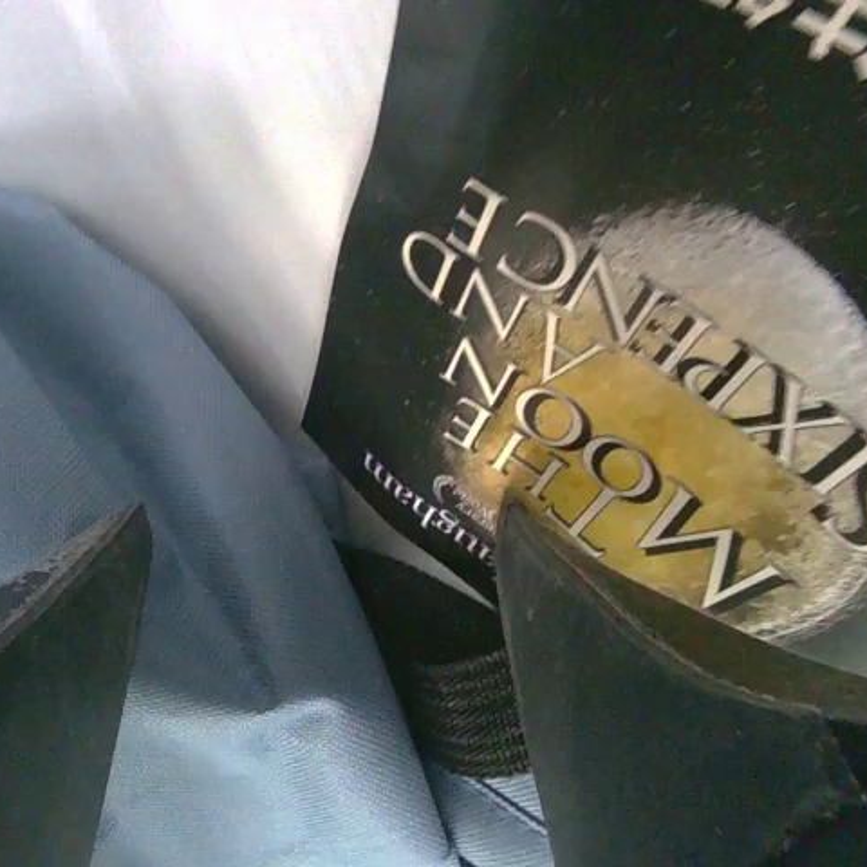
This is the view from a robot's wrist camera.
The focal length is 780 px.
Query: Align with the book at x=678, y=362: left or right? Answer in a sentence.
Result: With the gripper as reference, the book at x=678, y=362 sits to the right.
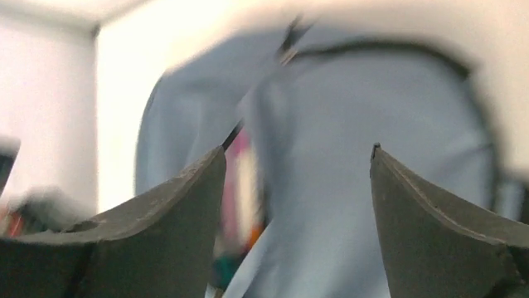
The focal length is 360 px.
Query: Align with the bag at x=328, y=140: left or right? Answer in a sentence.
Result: With the gripper as reference, the bag at x=328, y=140 sits to the right.
